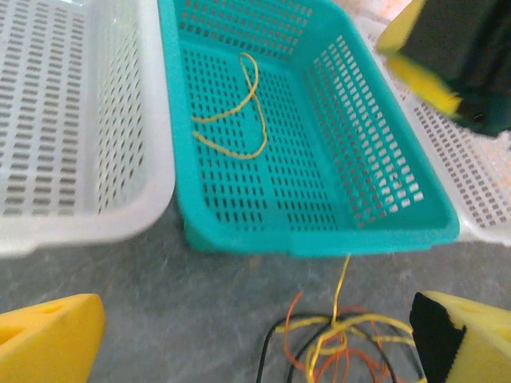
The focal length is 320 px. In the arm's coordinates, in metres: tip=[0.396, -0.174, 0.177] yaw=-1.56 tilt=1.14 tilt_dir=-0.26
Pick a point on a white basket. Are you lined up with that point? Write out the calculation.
White basket: at (88, 159)
Spot straight below the gripper: (141, 365)
Gap right in the picture ≈ -0.073 m
Gap up in the picture ≈ 0.145 m
Picture right, in the arm's axes = (cos(yaw), sin(yaw)) = (cos(-1.56), sin(-1.56)) = (0.011, -1.000)
Picture up, in the arm's axes = (-sin(yaw), cos(yaw)) = (1.000, 0.011)
Move = gap right × picture right + gap up × picture up = -0.073 × (0.011, -1.000) + 0.145 × (1.000, 0.011) = (0.144, 0.075) m
Target = tip + move = (0.396, -0.174) + (0.144, 0.075) = (0.540, -0.099) m
Distance to move = √(0.144² + 0.075²) = 0.162 m
Lined up (within 0.02 m)? 0.162 ≥ 0.02, so no
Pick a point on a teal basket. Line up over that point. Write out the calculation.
Teal basket: at (343, 181)
Spot straight below the gripper: (141, 365)
Gap right in the picture ≈ 0.194 m
Gap up in the picture ≈ 0.204 m
Picture right, in the arm's axes = (cos(yaw), sin(yaw)) = (cos(-1.56), sin(-1.56)) = (0.011, -1.000)
Picture up, in the arm's axes = (-sin(yaw), cos(yaw)) = (1.000, 0.011)
Move = gap right × picture right + gap up × picture up = 0.194 × (0.011, -1.000) + 0.204 × (1.000, 0.011) = (0.206, -0.192) m
Target = tip + move = (0.396, -0.174) + (0.206, -0.192) = (0.602, -0.366) m
Distance to move = √(0.206² + (-0.192)²) = 0.282 m
Lined up before moving (within 0.02 m)? 0.282 ≥ 0.02, so no
